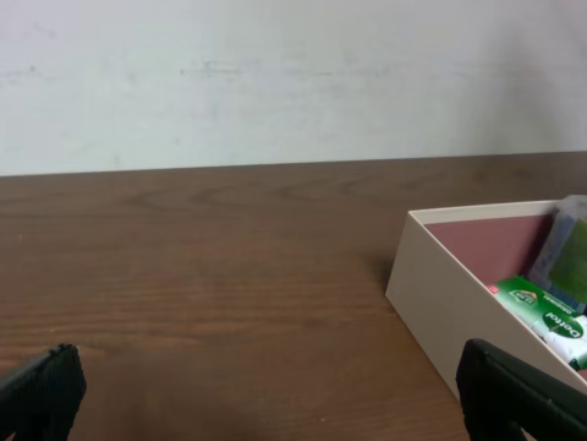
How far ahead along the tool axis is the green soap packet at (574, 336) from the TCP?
Close to 15.0cm.
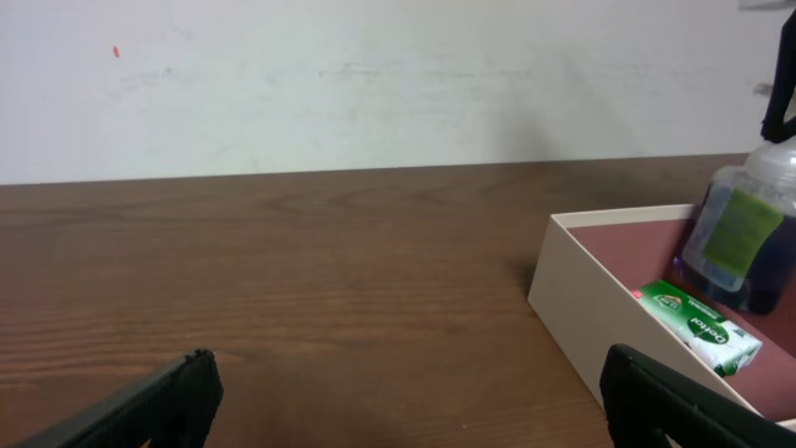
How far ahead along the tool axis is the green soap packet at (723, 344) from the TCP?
Close to 14.8cm.
